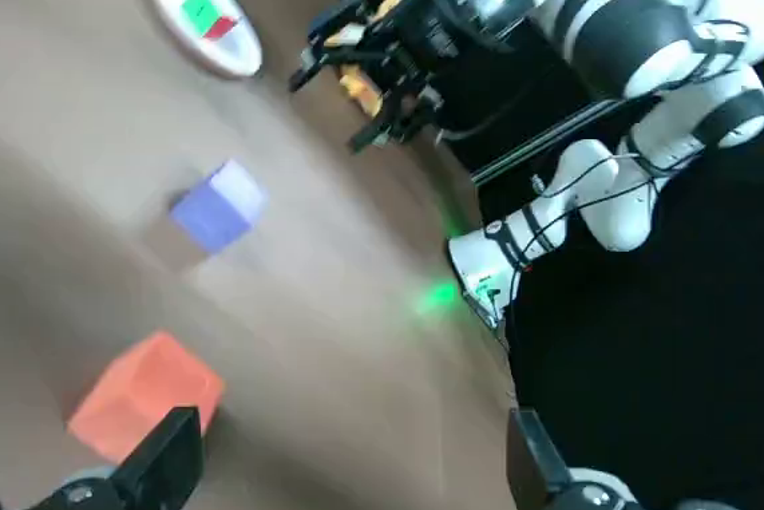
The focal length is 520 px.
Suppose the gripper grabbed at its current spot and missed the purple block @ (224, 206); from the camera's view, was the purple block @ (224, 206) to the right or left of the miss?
left

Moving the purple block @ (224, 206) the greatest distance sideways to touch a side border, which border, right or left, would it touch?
right

